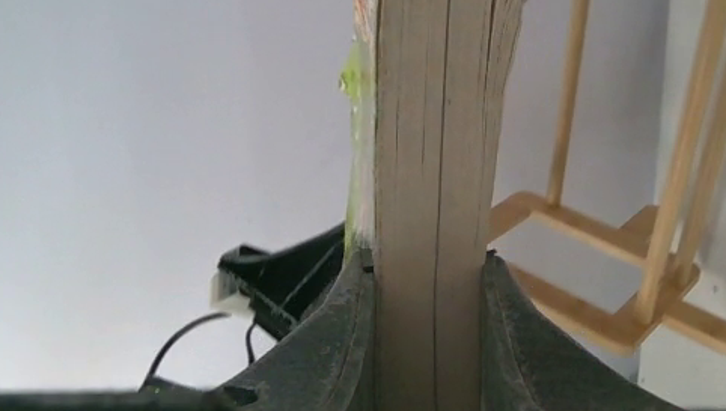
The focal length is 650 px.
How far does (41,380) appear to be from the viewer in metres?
0.826

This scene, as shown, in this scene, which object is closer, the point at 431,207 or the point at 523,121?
the point at 431,207

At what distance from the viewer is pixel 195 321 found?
0.806 metres

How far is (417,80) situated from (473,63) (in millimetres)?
12

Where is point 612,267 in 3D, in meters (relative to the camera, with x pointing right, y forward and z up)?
(0.307, 0.770, -0.076)

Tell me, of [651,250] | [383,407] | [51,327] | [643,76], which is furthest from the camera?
[51,327]

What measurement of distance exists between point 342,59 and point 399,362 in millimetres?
627

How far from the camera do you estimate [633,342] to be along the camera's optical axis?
0.481 meters

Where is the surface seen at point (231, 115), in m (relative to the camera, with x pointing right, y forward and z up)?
(-0.143, 0.741, 0.101)

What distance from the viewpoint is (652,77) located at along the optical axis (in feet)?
2.336

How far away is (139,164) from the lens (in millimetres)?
758

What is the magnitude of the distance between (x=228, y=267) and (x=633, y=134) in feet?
1.719

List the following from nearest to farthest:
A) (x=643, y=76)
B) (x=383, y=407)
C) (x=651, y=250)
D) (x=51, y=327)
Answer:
(x=383, y=407)
(x=651, y=250)
(x=643, y=76)
(x=51, y=327)

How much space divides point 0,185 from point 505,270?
771 millimetres

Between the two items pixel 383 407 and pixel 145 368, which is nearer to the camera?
pixel 383 407

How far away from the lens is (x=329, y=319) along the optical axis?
0.104 meters

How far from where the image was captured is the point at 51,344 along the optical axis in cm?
81.4

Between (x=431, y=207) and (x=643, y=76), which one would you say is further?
(x=643, y=76)

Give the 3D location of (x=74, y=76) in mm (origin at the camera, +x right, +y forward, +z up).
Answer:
(-307, 736, 140)

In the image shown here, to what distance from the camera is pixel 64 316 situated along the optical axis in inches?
31.69

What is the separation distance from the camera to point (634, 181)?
2.437 ft

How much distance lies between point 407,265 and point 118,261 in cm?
72.0

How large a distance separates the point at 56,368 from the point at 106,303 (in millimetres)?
104
